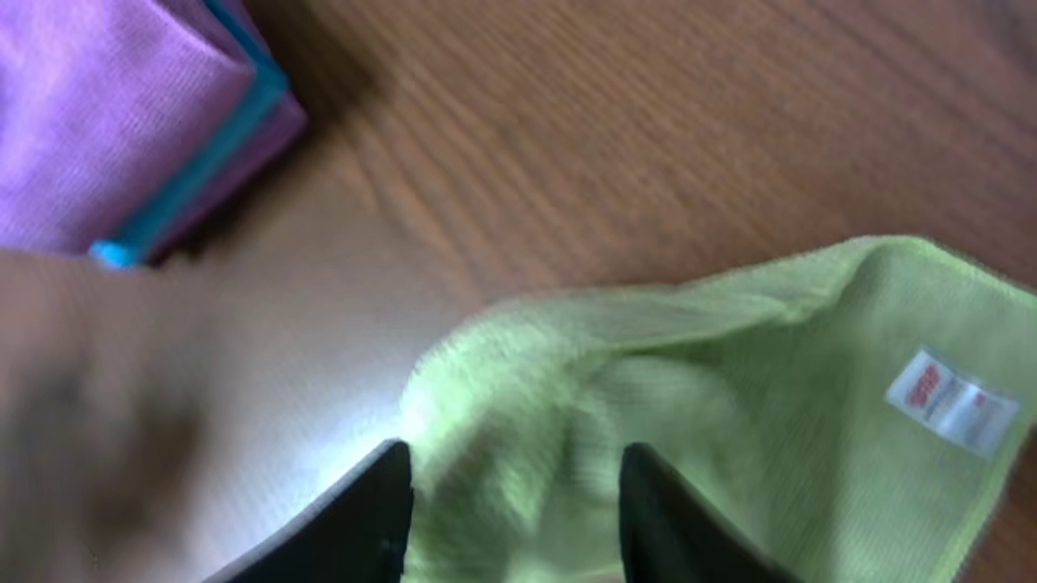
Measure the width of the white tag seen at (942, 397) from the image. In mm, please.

Approximately 22 millimetres

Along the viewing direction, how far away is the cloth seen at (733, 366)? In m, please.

Approximately 0.192 metres

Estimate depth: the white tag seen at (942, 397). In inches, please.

Approximately 7.2 inches

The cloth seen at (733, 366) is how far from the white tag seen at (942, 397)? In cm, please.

Approximately 7.1 centimetres

